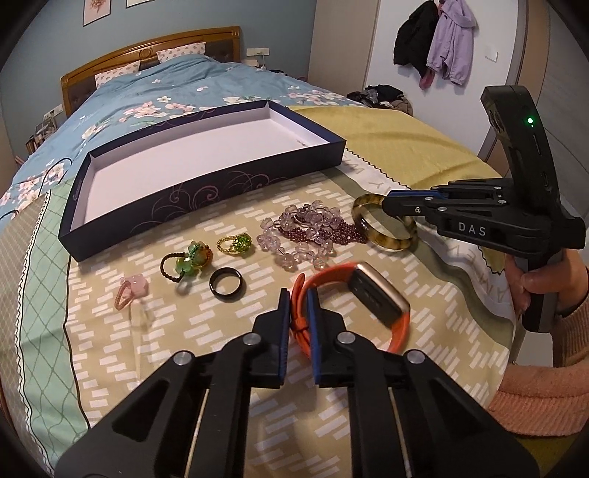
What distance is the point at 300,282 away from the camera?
12.7 centimetres

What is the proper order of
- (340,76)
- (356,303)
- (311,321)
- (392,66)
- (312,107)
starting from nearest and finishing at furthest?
(311,321), (356,303), (312,107), (392,66), (340,76)

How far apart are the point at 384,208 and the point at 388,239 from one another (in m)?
0.04

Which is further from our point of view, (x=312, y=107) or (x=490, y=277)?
(x=312, y=107)

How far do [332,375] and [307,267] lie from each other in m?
0.09

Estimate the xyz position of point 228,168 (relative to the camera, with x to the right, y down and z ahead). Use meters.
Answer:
(-0.055, -0.055, 0.173)

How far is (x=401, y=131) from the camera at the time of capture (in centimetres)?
36.7

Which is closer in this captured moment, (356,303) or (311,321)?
(311,321)

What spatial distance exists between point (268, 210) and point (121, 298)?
0.14 m

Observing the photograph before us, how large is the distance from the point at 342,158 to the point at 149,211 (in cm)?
22.1

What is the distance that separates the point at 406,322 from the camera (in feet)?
0.37

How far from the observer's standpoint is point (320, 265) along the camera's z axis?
0.16m

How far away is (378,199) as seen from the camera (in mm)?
207

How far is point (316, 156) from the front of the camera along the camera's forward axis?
8.74 inches

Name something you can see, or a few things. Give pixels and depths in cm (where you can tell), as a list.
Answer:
- pink ring (129, 290)
- box (206, 194): 17.7 cm
- gold-green ring (237, 243)
- green charm (193, 259): 13.7 cm
- black ring (226, 284)
- watch (375, 301): 12.8 cm

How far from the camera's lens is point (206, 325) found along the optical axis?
119 millimetres

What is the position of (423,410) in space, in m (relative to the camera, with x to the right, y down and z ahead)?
(0.035, 0.048, 0.041)

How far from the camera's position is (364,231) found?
0.582ft
